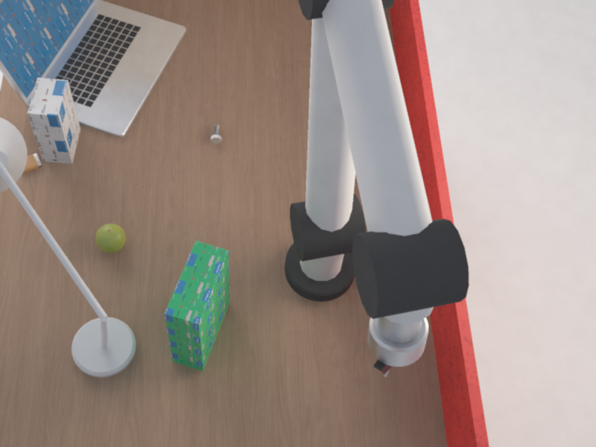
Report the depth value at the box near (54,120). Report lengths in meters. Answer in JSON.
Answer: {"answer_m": 1.71}
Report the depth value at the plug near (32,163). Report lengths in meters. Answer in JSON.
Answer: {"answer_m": 1.83}
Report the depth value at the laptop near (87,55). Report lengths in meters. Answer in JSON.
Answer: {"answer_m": 1.99}
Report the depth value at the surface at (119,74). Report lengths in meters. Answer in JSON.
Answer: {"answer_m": 1.96}
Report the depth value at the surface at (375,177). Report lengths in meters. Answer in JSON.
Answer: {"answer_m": 1.09}
